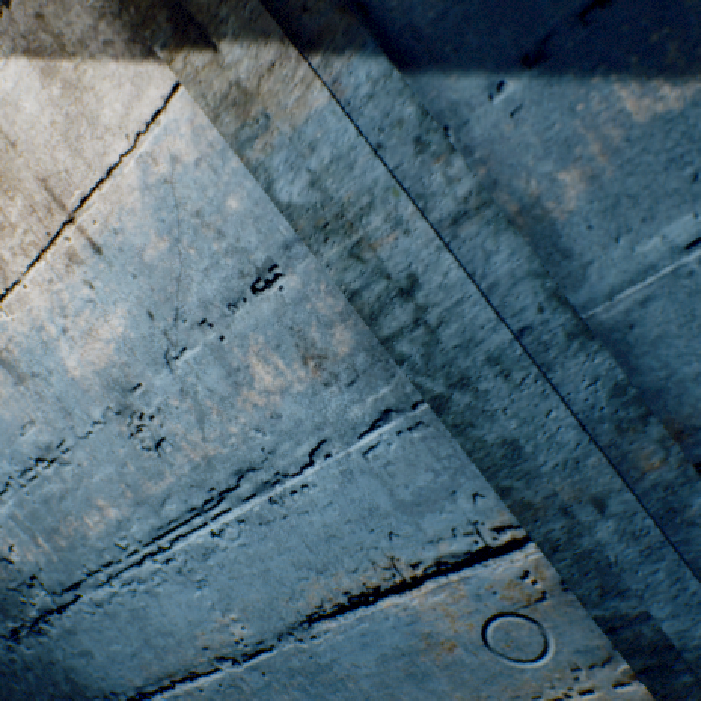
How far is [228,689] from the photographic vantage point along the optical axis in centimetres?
123

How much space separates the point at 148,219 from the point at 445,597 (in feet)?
2.99

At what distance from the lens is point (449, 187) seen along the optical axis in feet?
2.26

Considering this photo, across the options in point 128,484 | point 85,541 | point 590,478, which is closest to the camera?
point 590,478

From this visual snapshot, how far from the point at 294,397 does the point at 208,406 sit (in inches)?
7.4

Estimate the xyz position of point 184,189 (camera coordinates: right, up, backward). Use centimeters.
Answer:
(-29, 29, -81)

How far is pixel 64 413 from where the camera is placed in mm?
1052

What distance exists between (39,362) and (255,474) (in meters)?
0.55

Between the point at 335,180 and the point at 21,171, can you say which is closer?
the point at 335,180

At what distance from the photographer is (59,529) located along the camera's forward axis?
119cm

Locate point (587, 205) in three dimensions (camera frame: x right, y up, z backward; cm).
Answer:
(33, 20, -70)

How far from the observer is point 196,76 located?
70cm

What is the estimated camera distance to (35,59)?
78cm

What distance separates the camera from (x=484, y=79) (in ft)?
2.18

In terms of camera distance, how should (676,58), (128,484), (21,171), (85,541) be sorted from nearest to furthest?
1. (676,58)
2. (21,171)
3. (128,484)
4. (85,541)

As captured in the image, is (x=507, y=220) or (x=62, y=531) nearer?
(x=507, y=220)

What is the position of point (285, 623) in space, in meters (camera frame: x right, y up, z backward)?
(-0.15, -0.60, -1.10)

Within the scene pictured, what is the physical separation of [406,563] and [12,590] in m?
1.14

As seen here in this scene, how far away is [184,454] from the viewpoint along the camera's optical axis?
39.8 inches

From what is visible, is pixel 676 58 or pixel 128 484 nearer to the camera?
pixel 676 58

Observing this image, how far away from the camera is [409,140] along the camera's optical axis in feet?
2.22

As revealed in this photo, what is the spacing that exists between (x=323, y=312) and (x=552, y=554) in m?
0.55

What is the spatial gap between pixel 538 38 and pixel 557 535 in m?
0.74
